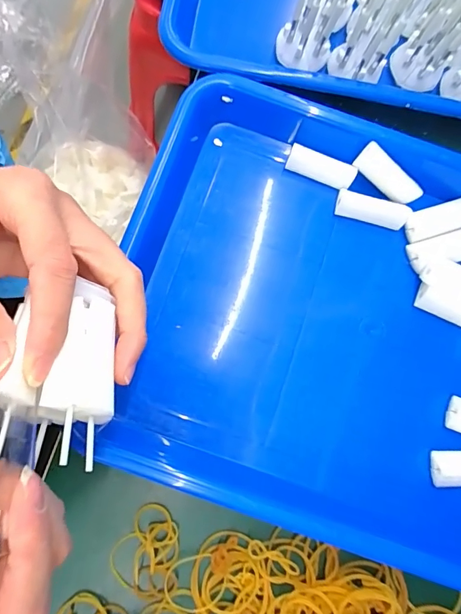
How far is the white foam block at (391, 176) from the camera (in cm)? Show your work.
Edge pixels: (362, 149), (414, 201)
True size ≈ 4.8 cm
Size in the image = √((414 − 362)² + (201 − 149)²) = 74 px
Focal length ≈ 400 px
Depth = focal length × true size / size in the image = 400 × 4.8 / 74 = 25.9 cm
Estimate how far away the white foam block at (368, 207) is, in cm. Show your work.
Edge pixels: (336, 201), (407, 219)
True size ≈ 4.9 cm
Size in the image = √((407 − 336)² + (219 − 201)²) = 73 px
Depth = focal length × true size / size in the image = 400 × 4.9 / 73 = 26.8 cm
